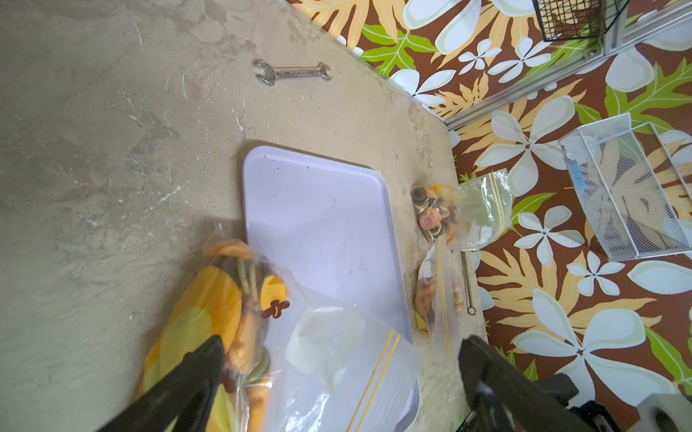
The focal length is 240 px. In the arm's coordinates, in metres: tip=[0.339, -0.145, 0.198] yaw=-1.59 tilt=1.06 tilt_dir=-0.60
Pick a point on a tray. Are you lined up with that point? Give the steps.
Tray: at (318, 207)
Going straight down, the gripper lands at: (233, 332)
Gap right in the picture ≈ 0.119 m
Gap up in the picture ≈ 0.137 m
Picture right, in the arm's axes = (cos(yaw), sin(yaw)) = (cos(-1.59), sin(-1.59)) = (-0.019, -1.000)
Picture up, in the arm's axes = (-sin(yaw), cos(yaw)) = (1.000, -0.019)
Move = gap right · picture right + gap up · picture up = 0.119 · (-0.019, -1.000) + 0.137 · (1.000, -0.019) = (0.135, -0.122) m
Target = tip + move = (0.339, -0.145) + (0.135, -0.122) = (0.474, -0.267) m
Length of the move = √(0.135² + (-0.122)²) = 0.182 m
Lined up (within 0.02 m)? 0.182 ≥ 0.02, so no
